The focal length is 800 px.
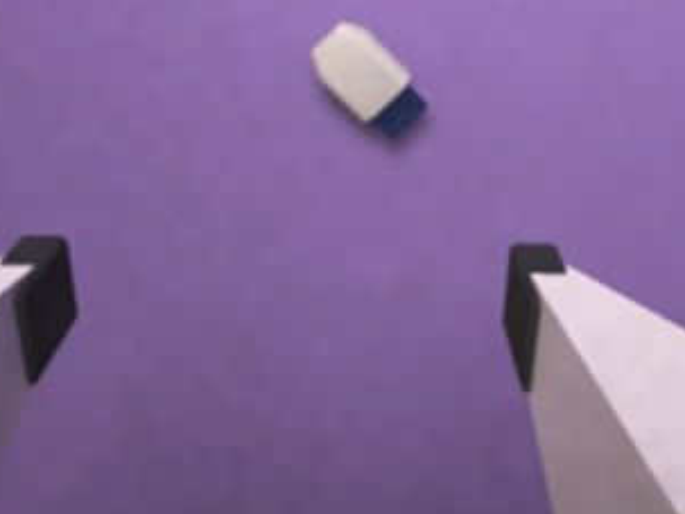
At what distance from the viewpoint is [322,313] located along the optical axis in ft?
0.840

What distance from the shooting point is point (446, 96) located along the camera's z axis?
221 mm

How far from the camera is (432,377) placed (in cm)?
26.5

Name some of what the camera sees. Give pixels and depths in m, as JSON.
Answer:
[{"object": "plug", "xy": [367, 78], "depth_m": 0.210}]

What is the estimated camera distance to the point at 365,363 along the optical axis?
26.4cm
